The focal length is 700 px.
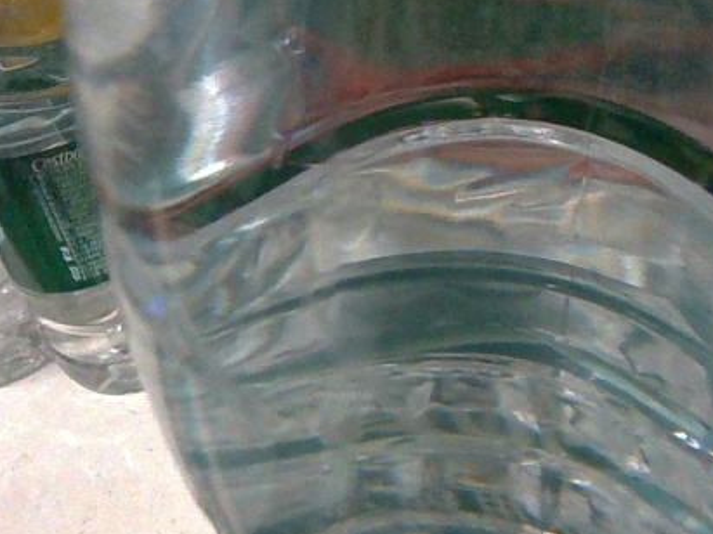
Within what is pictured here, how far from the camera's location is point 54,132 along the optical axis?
0.22 meters

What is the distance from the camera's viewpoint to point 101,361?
0.27 m

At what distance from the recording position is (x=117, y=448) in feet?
0.88

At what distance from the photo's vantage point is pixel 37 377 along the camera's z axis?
0.989 feet

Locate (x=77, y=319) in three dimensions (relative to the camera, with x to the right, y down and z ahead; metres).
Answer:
(-0.099, 0.019, 0.255)

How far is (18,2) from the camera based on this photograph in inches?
7.94

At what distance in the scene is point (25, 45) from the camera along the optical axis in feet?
0.68

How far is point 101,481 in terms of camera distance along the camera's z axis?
259 millimetres

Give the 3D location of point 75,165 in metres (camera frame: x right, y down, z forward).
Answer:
(-0.089, -0.032, 0.225)

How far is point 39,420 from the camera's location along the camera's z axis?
285 mm

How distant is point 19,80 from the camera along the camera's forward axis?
0.684 ft

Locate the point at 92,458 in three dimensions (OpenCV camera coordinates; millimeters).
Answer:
(-98, 72, 267)
